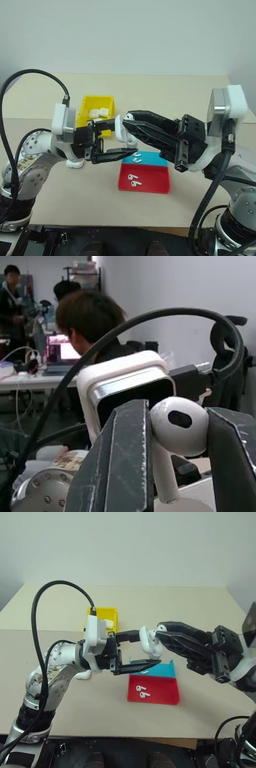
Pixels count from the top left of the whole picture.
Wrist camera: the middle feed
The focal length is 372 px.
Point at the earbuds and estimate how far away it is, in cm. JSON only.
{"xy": [175, 433], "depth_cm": 9.7}
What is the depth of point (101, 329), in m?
1.175
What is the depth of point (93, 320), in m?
1.163
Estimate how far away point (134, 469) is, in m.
0.067
